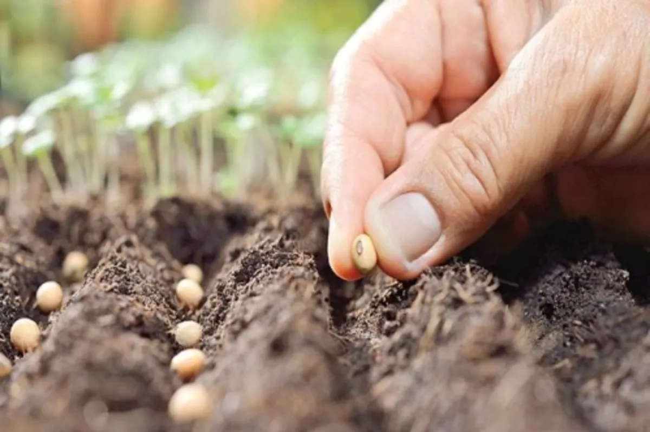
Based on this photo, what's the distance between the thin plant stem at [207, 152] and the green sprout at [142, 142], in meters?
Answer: 0.030 meters
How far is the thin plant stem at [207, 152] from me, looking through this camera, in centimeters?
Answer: 48.1 centimeters
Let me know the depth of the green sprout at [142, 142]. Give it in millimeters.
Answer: 463 millimeters
